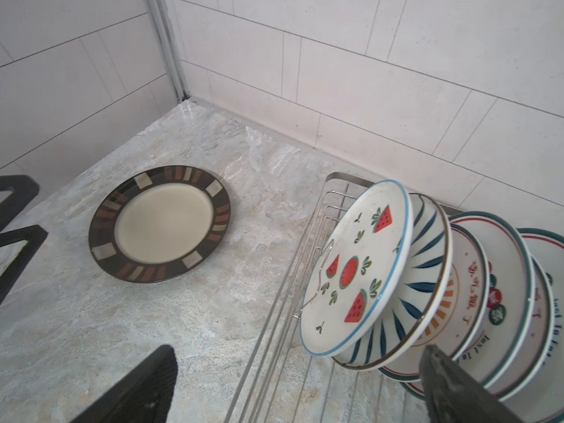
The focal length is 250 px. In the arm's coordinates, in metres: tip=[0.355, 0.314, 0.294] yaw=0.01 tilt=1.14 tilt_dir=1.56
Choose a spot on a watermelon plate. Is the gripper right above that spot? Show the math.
Watermelon plate: at (357, 270)
Going straight down, the gripper lands at: (281, 409)
Gap right in the picture ≈ 0.083 m
Gap up in the picture ≈ 0.113 m
Picture right, in the arm's axes = (cos(yaw), sin(yaw)) = (cos(0.01), sin(0.01)) = (1.000, 0.010)
Picture up, in the arm's axes = (-sin(yaw), cos(yaw)) = (-0.010, 1.000)
Move = gap right · picture right + gap up · picture up = 0.083 · (1.000, 0.010) + 0.113 · (-0.010, 1.000) = (0.082, 0.114) m
Goal = tip + move = (0.355, 0.314) + (0.082, 0.114) = (0.437, 0.428) m
Distance to move = √(0.082² + 0.114²) = 0.140 m
Lined up (within 0.02 m)? 0.140 ≥ 0.02, so no
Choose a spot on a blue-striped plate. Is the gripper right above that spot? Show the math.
Blue-striped plate: at (423, 285)
Going straight down, the gripper lands at: (281, 409)
Gap right in the picture ≈ 0.127 m
Gap up in the picture ≈ 0.077 m
Picture right, in the arm's axes = (cos(yaw), sin(yaw)) = (cos(0.01), sin(0.01)) = (1.000, 0.010)
Picture up, in the arm's axes = (-sin(yaw), cos(yaw)) = (-0.010, 1.000)
Move = gap right · picture right + gap up · picture up = 0.127 · (1.000, 0.010) + 0.077 · (-0.010, 1.000) = (0.126, 0.078) m
Goal = tip + move = (0.355, 0.314) + (0.126, 0.078) = (0.481, 0.392) m
Distance to move = √(0.126² + 0.078²) = 0.148 m
Lined up (within 0.02 m)? 0.148 ≥ 0.02, so no
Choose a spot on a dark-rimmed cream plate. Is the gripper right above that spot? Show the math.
Dark-rimmed cream plate: at (161, 224)
Going straight down, the gripper lands at: (281, 409)
Gap right in the picture ≈ -0.212 m
Gap up in the picture ≈ 0.244 m
Picture right, in the arm's axes = (cos(yaw), sin(yaw)) = (cos(0.01), sin(0.01)) = (1.000, 0.010)
Picture up, in the arm's axes = (-sin(yaw), cos(yaw)) = (-0.010, 1.000)
Move = gap right · picture right + gap up · picture up = -0.212 · (1.000, 0.010) + 0.244 · (-0.010, 1.000) = (-0.214, 0.242) m
Goal = tip + move = (0.355, 0.314) + (-0.214, 0.242) = (0.141, 0.556) m
Distance to move = √((-0.214)² + 0.242²) = 0.323 m
Lined up (within 0.02 m)? 0.323 ≥ 0.02, so no
